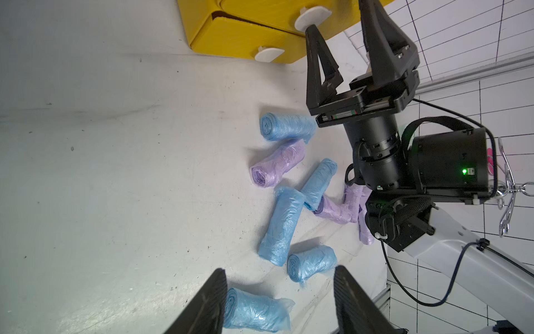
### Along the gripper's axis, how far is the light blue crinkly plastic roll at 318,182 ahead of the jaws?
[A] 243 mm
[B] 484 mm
A

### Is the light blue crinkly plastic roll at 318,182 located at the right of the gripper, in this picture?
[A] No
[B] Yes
B

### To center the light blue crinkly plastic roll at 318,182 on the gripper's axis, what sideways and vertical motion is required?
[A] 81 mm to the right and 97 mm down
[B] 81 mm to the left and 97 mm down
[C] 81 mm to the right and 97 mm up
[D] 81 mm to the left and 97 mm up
A

